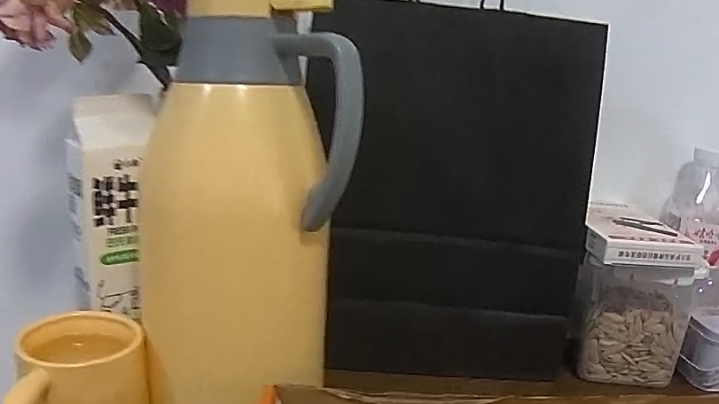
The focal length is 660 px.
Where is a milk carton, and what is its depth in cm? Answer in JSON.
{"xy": [110, 128], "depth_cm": 48.2}
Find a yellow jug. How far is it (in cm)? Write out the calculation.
Pixel: (243, 192)
Edge pixels: (140, 200), (327, 229)
Span in the image = √((327 − 140)² + (229 − 200)²) = 189 px
Real span ≈ 12.7 cm
Distance from the camera = focal length × real span ÷ span in the image = 660 × 12.7 ÷ 189 = 44.3 cm
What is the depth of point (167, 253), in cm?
41.8
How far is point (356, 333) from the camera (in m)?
0.59
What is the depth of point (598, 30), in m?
0.51
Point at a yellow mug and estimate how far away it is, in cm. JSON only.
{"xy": [80, 400], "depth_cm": 39.6}
